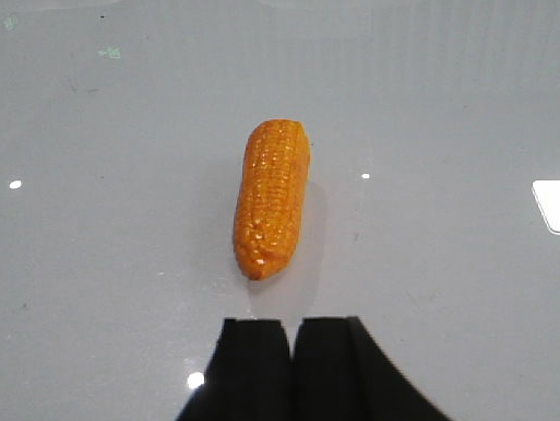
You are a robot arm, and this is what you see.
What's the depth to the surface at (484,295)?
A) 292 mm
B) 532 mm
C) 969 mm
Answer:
A
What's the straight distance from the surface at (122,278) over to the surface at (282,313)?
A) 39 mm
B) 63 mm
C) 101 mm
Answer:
C
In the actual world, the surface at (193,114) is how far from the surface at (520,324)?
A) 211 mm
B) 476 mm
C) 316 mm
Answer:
C
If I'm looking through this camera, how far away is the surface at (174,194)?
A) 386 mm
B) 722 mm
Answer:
A
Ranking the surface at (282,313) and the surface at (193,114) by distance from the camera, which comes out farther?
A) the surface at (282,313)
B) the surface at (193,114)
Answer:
B
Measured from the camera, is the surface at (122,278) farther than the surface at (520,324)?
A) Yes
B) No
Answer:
A
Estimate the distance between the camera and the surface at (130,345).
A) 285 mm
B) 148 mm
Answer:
A
